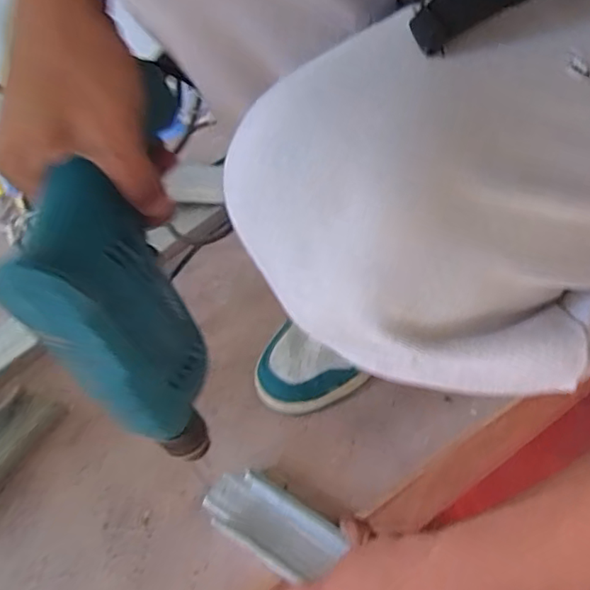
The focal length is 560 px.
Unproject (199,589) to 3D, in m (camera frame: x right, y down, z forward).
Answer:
(-0.068, 0.230, 0.466)

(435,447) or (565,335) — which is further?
(435,447)

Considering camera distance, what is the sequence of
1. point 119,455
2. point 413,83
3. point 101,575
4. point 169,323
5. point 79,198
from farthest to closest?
point 119,455 → point 101,575 → point 169,323 → point 79,198 → point 413,83

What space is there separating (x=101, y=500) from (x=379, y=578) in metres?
0.264

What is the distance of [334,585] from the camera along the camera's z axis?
400mm

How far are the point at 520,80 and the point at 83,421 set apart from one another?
51.9 cm

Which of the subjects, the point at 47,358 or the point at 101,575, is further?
the point at 47,358

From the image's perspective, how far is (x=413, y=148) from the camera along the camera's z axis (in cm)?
16.9

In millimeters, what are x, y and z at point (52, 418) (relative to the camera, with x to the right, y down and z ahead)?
(-216, 112, 571)

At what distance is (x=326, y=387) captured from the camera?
528 millimetres

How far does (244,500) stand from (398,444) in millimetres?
142

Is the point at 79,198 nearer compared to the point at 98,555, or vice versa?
the point at 79,198

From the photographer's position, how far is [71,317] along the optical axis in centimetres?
28.8

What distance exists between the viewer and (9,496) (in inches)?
21.10

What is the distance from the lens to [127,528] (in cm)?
50.0

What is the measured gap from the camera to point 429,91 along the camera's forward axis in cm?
17.2

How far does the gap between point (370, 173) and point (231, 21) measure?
0.434 feet

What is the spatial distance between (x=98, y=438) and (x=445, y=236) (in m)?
0.474

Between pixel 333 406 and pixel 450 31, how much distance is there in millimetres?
414

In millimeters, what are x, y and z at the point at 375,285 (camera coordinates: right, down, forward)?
(28, -4, 180)

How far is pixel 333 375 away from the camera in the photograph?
52.6 cm

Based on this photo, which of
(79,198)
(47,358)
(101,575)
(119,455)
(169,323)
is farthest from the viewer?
(47,358)

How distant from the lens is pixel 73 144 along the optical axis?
298 mm
